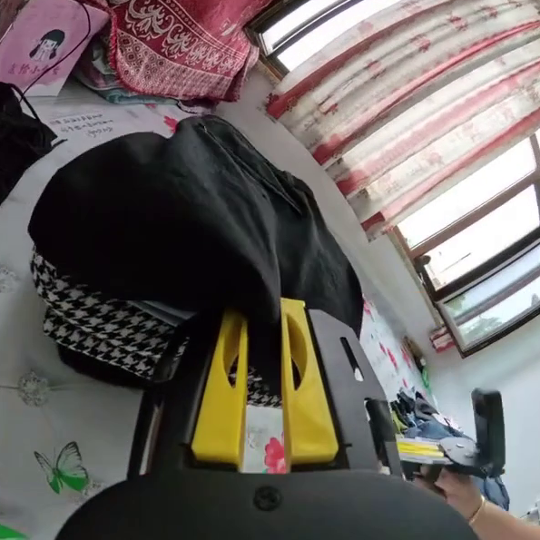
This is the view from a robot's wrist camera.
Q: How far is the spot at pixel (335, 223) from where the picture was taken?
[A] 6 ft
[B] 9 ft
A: [A] 6 ft
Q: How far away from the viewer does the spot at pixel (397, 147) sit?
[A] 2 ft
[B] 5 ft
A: [B] 5 ft
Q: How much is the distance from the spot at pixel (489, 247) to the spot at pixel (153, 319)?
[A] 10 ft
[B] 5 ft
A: [A] 10 ft
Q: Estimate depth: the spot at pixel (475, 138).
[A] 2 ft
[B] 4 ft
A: [B] 4 ft
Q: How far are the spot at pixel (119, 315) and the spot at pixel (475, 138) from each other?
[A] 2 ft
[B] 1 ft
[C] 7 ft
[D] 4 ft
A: [C] 7 ft
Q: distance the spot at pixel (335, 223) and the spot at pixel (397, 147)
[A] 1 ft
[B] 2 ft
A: [B] 2 ft
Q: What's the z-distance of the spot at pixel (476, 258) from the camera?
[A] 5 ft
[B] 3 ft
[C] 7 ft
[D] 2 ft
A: [C] 7 ft
